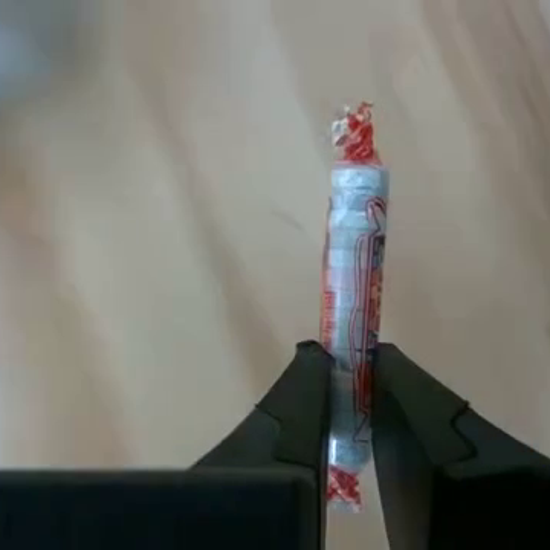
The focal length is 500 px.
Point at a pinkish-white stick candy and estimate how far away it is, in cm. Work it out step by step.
Pixel: (352, 243)
Edges: (339, 504), (362, 104)
Span in the image = √((362 - 339)² + (504 - 104)²) = 401 px
Actual span ≈ 8.0 cm
Distance = focal length · actual span / span in the image = 500 · 8.0 / 401 = 10.0 cm
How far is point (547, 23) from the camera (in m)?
0.148
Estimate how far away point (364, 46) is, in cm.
15.3
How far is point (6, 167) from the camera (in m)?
0.163
